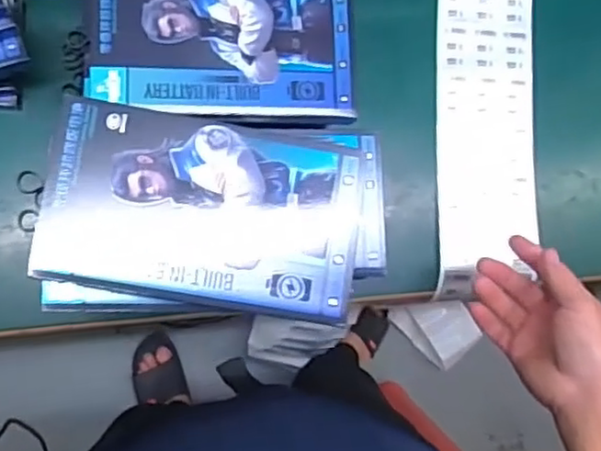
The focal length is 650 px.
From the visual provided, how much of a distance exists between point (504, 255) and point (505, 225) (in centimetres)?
3.2

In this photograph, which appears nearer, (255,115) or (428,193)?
(255,115)

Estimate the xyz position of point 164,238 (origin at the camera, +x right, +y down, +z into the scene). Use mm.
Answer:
(-70, 6, 324)

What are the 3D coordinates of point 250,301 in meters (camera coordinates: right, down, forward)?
(-0.027, 0.039, 0.333)

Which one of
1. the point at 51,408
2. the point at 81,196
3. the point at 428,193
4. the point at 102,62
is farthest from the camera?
the point at 51,408

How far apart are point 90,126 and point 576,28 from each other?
49.9cm

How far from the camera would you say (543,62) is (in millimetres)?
639

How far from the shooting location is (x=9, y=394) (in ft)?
3.792

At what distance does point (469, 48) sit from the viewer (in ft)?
2.083

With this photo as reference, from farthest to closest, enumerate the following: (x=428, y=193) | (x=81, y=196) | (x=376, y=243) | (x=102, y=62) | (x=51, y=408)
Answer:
1. (x=51, y=408)
2. (x=428, y=193)
3. (x=376, y=243)
4. (x=102, y=62)
5. (x=81, y=196)

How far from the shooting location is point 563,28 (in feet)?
2.083

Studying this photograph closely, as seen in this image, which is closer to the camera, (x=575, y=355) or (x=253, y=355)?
(x=575, y=355)

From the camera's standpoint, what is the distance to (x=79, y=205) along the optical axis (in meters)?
0.314

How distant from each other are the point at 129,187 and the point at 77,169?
0.028 meters

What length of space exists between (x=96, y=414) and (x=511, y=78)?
3.066ft

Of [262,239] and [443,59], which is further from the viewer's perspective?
[443,59]

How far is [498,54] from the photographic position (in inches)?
25.26

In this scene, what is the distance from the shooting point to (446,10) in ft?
2.058

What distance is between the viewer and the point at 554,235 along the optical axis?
2.092 ft

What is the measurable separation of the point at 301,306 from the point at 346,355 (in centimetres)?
90.3

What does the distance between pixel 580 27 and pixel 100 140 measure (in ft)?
1.652

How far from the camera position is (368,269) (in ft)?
1.392

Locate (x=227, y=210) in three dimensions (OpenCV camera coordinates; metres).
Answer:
(-0.039, -0.008, 0.334)
